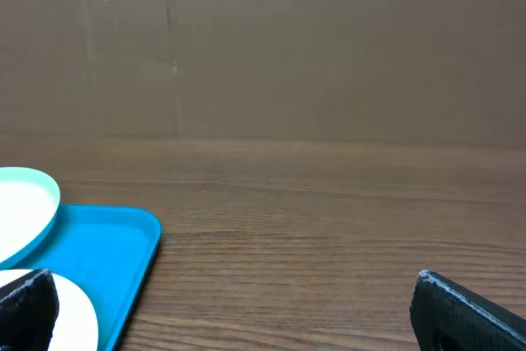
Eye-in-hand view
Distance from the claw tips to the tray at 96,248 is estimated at 0.324 m.
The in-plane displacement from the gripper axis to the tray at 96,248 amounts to 0.141 m to the left and 0.175 m down.
